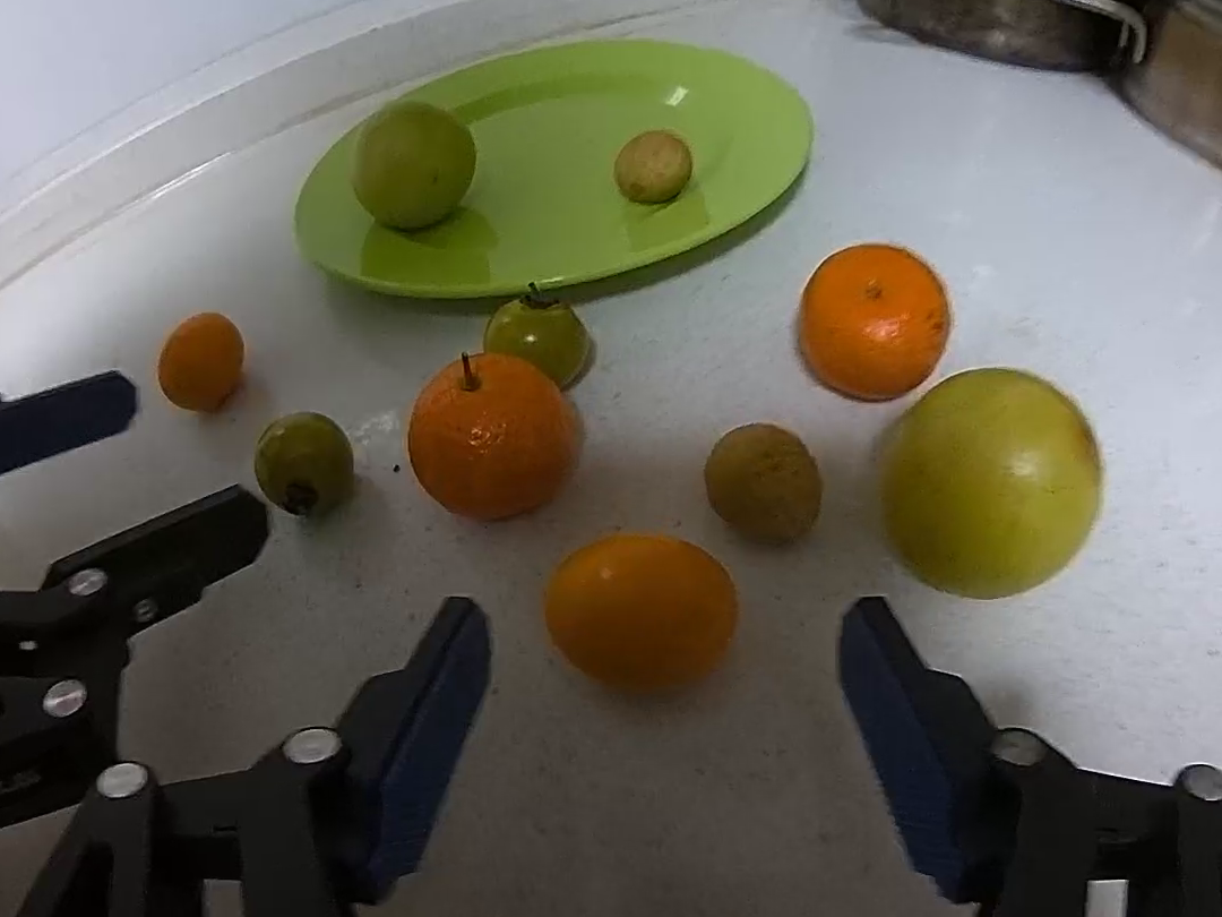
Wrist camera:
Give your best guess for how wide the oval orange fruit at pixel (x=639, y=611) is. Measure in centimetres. Maybe 3.8 cm.
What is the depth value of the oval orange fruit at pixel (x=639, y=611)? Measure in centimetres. That's 12.4 cm.
